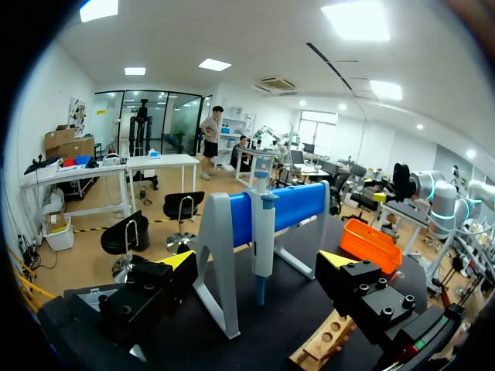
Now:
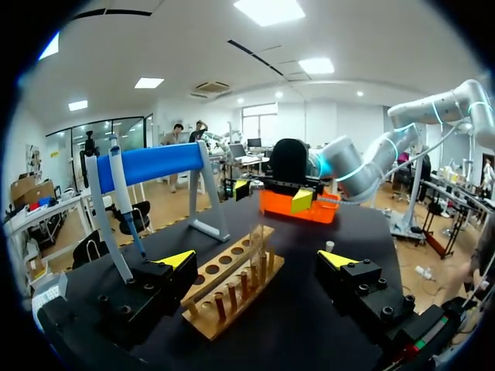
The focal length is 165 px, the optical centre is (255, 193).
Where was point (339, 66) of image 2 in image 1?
[408, 96]
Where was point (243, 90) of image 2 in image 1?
[308, 94]
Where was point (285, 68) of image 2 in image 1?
[356, 83]
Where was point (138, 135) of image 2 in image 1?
[193, 112]
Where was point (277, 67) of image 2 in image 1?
[348, 81]
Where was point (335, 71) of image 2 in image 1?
[402, 99]
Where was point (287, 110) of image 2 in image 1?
[346, 124]
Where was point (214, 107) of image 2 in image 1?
[275, 103]
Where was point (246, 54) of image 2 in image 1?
[321, 60]
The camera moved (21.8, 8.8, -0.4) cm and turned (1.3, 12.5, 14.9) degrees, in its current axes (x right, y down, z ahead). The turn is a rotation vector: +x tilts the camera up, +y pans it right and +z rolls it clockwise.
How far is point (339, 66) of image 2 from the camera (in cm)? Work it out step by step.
In image 1: (408, 96)
Lens distortion: too large to triangulate
Depth by eye ≈ 213.7 cm
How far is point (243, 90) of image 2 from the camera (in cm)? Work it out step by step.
In image 1: (308, 94)
Lens distortion: too large to triangulate
Depth by eye ≈ 398.6 cm
